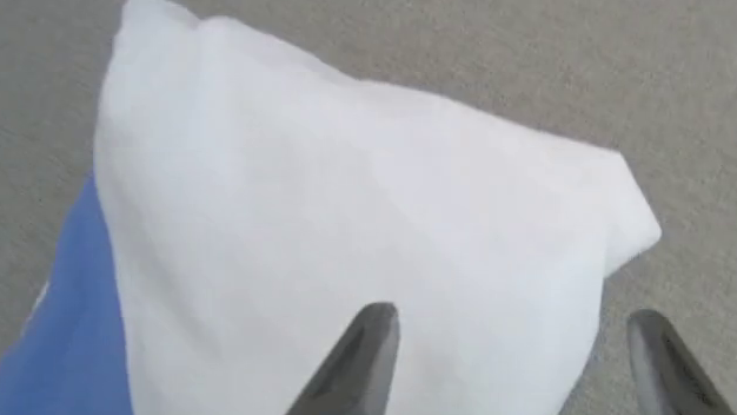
Behind pixel x=273, y=58, at a greater camera distance, sits pixel x=564, y=84, by 7.0 cm.
Measured from the camera, pixel x=184, y=156 is 16.8 cm away.
Along the camera's viewing axis, pixel x=251, y=373 is 15.8 cm out.
Pixel x=585, y=274 has a depth from the camera of 14.6 cm.
